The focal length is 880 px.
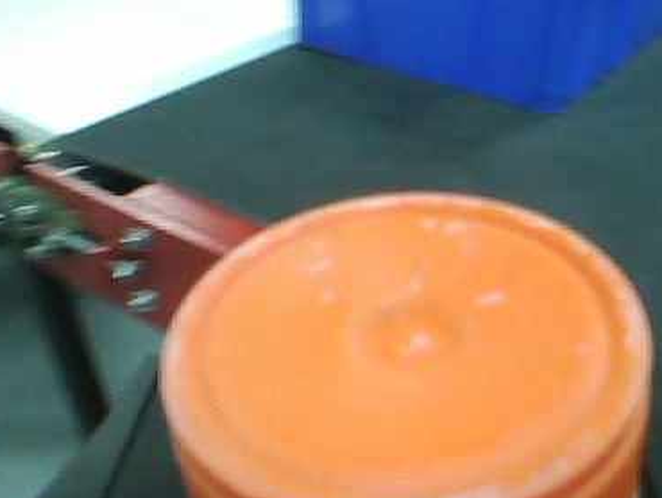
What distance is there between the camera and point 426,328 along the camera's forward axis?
0.270ft

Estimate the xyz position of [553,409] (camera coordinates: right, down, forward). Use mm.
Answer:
(19, 14, 75)

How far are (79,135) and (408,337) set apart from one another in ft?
2.482

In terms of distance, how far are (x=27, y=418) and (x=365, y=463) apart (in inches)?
65.33

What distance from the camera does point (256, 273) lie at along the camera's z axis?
3.56 inches

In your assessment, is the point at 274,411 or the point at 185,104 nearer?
the point at 274,411

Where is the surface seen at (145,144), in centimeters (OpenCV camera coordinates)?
(-15.7, -9.0, 77.4)

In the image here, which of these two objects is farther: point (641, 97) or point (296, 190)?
point (641, 97)

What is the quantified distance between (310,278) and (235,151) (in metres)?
0.682

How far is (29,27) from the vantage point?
1060 mm

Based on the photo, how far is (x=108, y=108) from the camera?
2.783 ft

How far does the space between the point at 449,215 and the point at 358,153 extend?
0.667 m

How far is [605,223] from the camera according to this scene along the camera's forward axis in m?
0.655

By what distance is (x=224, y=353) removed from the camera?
0.274 ft

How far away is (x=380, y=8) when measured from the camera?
0.887 m

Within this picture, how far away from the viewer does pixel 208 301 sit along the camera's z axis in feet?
0.293

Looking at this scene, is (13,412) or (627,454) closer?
(627,454)

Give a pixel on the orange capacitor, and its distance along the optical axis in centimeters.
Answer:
[410, 380], 7.9 centimeters
